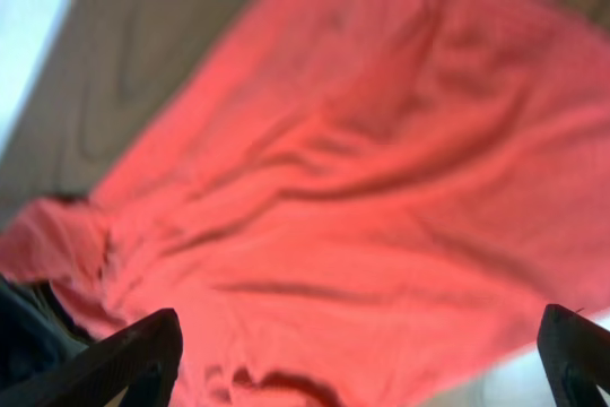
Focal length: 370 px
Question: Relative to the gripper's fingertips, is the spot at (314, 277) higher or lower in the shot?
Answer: higher

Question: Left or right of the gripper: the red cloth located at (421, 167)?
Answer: right

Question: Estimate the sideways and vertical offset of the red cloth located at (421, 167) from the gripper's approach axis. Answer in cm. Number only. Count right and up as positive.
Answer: (5.0, -2.5)

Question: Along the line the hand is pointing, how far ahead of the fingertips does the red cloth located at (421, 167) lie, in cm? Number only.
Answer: 20.4

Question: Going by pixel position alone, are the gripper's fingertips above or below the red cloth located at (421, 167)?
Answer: below

